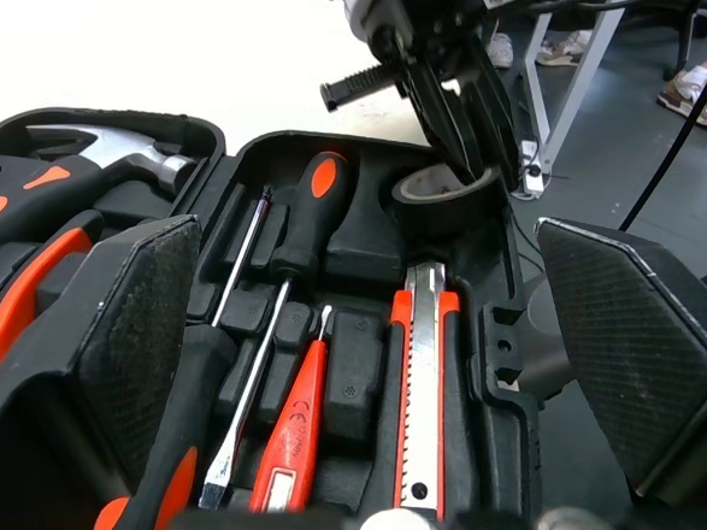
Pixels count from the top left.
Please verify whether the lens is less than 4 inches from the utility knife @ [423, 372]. No
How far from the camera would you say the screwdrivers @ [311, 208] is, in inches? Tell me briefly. Maybe 9.1 inches.
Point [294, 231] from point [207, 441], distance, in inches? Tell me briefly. Somewhere around 3.9 inches.
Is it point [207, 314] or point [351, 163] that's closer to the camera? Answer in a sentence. Point [207, 314] is nearer the lens.
